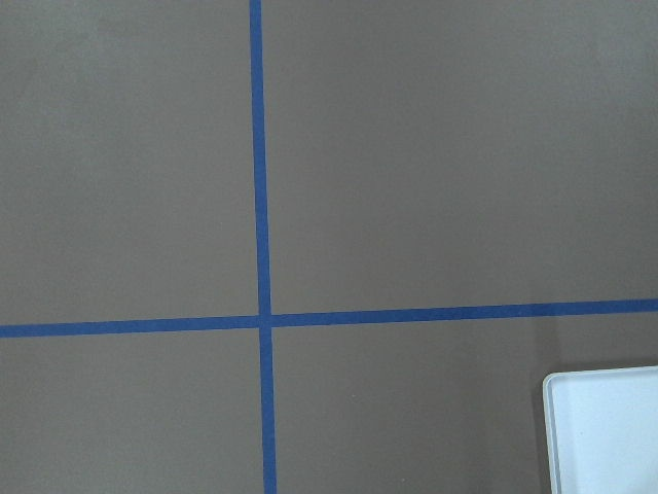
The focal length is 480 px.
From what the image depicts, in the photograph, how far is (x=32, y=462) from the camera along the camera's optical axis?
1.271ft

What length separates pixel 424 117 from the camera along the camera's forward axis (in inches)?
15.56

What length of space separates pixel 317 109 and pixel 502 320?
0.228 metres

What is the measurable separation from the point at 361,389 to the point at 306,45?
28.8 centimetres

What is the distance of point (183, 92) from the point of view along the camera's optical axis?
1.331 ft

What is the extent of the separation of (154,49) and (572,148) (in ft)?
1.178

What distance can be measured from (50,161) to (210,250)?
159 mm

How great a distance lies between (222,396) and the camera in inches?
15.15

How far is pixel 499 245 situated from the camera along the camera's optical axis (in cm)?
38.5

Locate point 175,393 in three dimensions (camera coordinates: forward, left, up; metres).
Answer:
(0.387, 0.125, -0.116)

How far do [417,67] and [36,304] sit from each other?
0.374 m

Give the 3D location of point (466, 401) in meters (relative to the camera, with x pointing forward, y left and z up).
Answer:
(0.376, -0.108, -0.120)

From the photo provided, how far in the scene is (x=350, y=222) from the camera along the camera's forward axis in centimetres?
39.1

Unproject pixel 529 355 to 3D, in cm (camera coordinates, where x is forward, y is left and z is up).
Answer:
(37.7, -15.8, -8.3)

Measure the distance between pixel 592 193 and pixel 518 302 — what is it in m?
0.106

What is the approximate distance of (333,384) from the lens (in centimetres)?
38.2

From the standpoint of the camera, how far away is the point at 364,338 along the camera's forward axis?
0.384m

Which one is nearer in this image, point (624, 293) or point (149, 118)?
point (624, 293)

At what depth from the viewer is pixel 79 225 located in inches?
15.77
